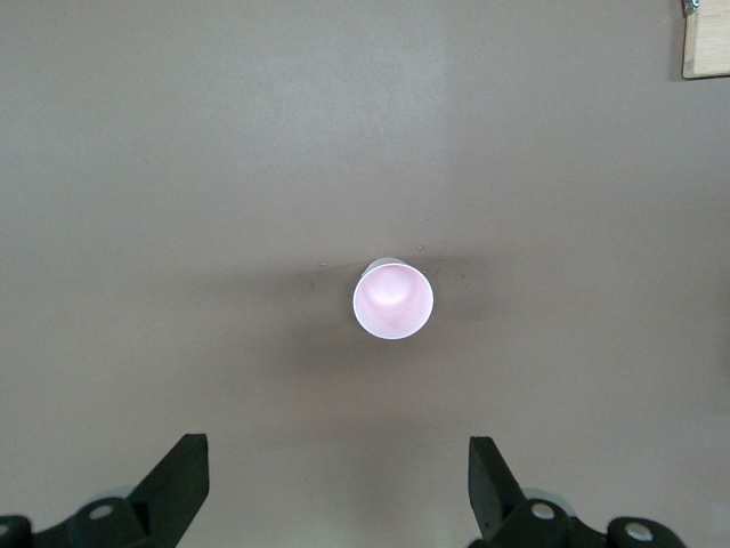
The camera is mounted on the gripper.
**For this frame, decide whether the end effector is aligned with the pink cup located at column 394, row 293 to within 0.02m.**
no

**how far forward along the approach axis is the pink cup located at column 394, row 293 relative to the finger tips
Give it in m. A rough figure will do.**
0.34m

